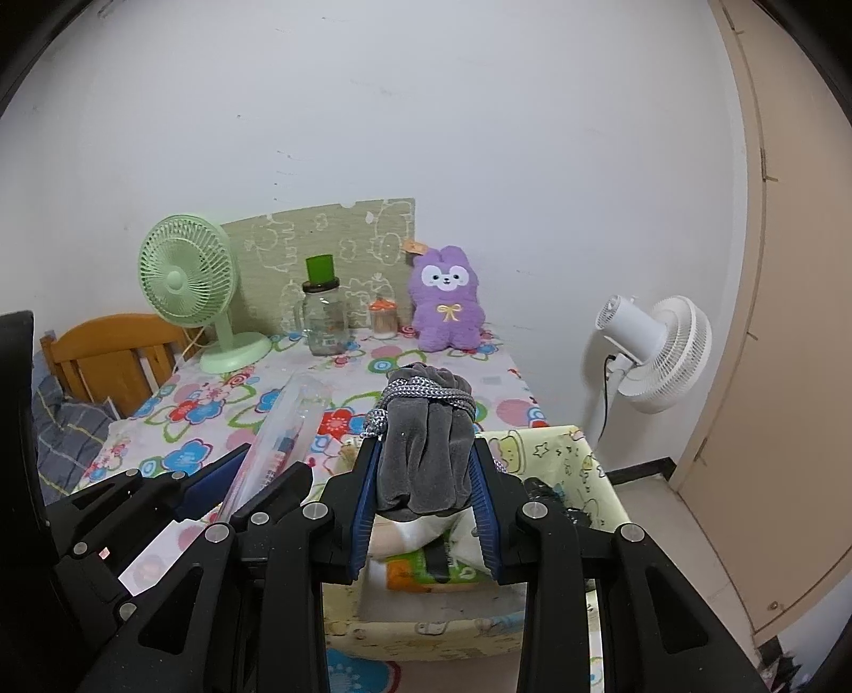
Operator: If you subtract the horizontal image position of the purple plush from that of the white floor fan, measured from the left edge, is the result positive?
Robot: yes
Operator: For someone standing behind the camera and facing the same way, is the white floor fan to their right or left of the purple plush?
Robot: right
Operator: Does dragging the yellow cartoon-print fabric bin at (x=564, y=453) rightward take it away from the middle of the image?
Robot: yes
Operator: Does `assert z(the orange-green packet at (x=426, y=573)) <= z(the purple plush)` pass, with z the distance along the camera's optical axis?
Robot: yes
Operator: If you spun the picture half a turn, which of the white floor fan or the orange-green packet at (x=426, y=573) would sit lower in the frame?
Robot: the white floor fan
